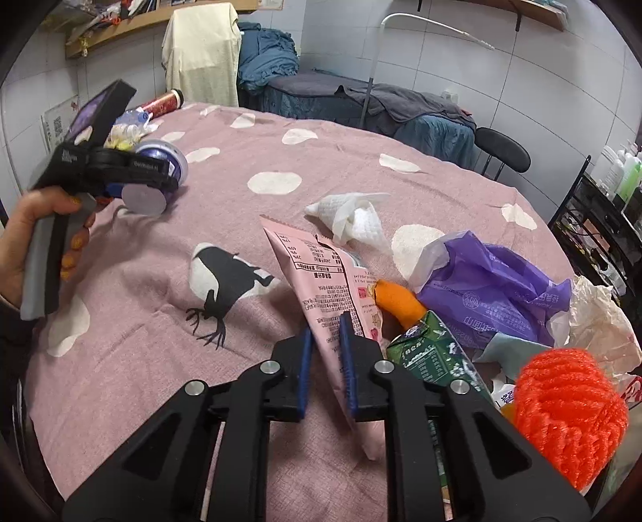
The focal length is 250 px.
Please compare the crumpled tissue @ (353, 217) and the black chair @ (501, 152) and say which is nearer to the camera. Answer in JSON.
Answer: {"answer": "crumpled tissue"}
how far between the crumpled tissue @ (353, 217) and the pink snack packet @ (321, 276)
Use centimetres. Answer in JSON.
Answer: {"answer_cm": 7.7}
Which is more close to camera, point (356, 386) or the pink snack packet @ (321, 276)? Answer in JSON.
Answer: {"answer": "point (356, 386)"}
Pick the nearer of point (305, 49) and point (299, 352). Answer in JSON.
Answer: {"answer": "point (299, 352)"}
Guess how far point (185, 96) is from the lens. Use centimetres. Answer in JSON.
Answer: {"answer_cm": 102.6}
